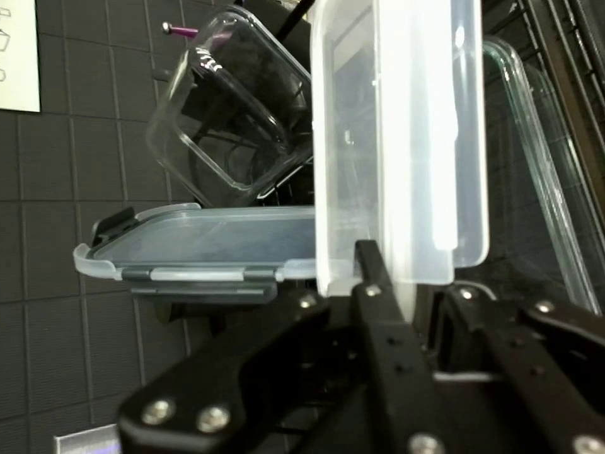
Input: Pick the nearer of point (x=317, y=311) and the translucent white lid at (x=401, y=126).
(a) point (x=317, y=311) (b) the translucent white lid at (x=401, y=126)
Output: a
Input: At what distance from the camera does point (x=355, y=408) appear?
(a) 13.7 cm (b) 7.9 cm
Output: b
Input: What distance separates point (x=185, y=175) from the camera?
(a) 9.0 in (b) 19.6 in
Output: b
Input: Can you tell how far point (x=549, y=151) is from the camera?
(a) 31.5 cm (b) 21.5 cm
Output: b
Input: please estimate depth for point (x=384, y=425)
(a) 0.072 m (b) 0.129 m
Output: a
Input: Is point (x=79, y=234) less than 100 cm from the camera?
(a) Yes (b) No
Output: a
